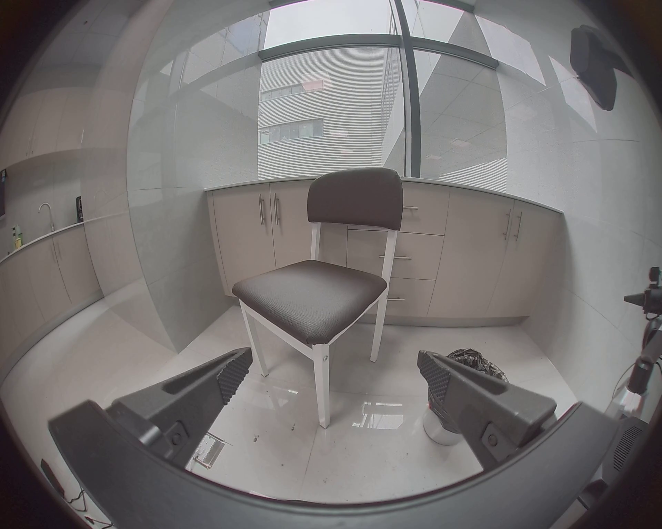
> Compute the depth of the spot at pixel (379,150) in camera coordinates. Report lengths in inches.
~43 inches
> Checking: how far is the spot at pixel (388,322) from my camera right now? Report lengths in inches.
~39 inches
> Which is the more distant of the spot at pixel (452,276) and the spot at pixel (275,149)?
The spot at pixel (275,149)
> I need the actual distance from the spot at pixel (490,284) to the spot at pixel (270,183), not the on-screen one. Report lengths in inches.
~49 inches
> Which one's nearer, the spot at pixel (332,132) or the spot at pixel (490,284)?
The spot at pixel (490,284)
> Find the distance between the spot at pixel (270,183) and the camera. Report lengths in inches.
~30 inches
